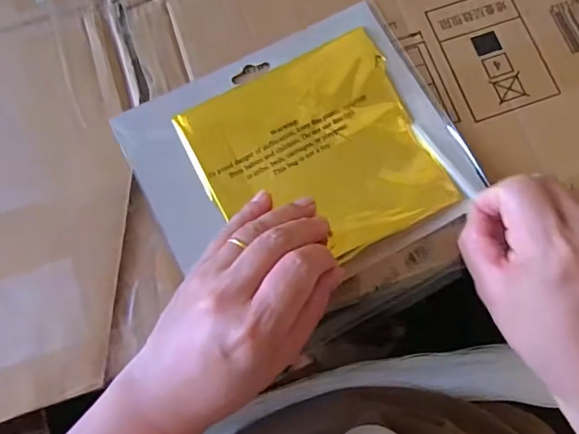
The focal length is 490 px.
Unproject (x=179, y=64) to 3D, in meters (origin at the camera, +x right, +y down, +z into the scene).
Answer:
(-0.076, -0.107, 0.339)

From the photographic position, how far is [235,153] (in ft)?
1.044

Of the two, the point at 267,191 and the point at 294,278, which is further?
the point at 267,191

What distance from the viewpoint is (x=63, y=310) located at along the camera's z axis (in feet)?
1.006

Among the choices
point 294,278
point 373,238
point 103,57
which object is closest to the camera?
point 294,278

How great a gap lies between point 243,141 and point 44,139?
0.434 ft

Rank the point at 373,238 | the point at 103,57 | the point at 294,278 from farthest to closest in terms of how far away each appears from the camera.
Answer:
1. the point at 103,57
2. the point at 373,238
3. the point at 294,278

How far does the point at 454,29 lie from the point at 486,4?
0.106ft

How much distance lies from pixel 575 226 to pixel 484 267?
5.2cm

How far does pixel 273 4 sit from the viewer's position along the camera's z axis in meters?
0.347

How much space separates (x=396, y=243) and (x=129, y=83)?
0.690 ft

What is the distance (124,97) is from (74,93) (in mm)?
34

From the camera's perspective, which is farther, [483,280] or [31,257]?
[31,257]

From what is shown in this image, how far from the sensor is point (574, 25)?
33.3cm

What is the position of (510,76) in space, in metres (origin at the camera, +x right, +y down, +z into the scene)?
(0.154, -0.098, 0.326)

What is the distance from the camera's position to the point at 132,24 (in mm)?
347

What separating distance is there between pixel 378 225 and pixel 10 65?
0.274 meters

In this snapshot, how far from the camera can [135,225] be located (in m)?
0.317

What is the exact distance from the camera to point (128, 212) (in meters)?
0.317

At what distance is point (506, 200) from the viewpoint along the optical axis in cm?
24.1

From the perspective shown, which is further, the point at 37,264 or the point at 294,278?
the point at 37,264

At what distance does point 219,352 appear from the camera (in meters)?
0.240

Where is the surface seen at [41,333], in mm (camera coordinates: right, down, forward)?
(-146, 68, 305)
